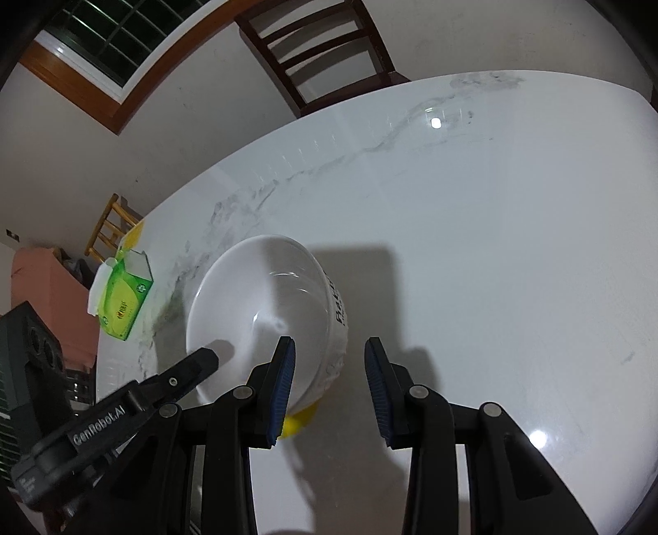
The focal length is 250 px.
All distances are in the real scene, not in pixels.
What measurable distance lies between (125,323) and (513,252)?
507mm

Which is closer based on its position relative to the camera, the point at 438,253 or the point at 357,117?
the point at 438,253

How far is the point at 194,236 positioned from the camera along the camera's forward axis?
0.313 meters

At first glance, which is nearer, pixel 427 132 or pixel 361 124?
pixel 427 132

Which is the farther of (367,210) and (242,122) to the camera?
(242,122)

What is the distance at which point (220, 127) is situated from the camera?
0.783 metres

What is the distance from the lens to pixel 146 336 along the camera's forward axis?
30.3cm

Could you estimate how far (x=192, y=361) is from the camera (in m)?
0.138

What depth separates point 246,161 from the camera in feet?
1.049

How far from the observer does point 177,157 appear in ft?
2.827

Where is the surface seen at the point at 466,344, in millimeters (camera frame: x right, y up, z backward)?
(86, -40, -136)

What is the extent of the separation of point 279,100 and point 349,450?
3.174 feet

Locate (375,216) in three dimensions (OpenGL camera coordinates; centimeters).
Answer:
(3.8, 5.0, -19.6)

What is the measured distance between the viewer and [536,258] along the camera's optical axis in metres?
0.128

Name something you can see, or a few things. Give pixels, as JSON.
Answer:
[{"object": "dark wooden chair", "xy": [321, 54]}]

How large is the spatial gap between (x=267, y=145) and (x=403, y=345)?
1.004 feet

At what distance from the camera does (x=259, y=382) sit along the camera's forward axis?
88 millimetres

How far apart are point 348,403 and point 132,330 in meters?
0.394
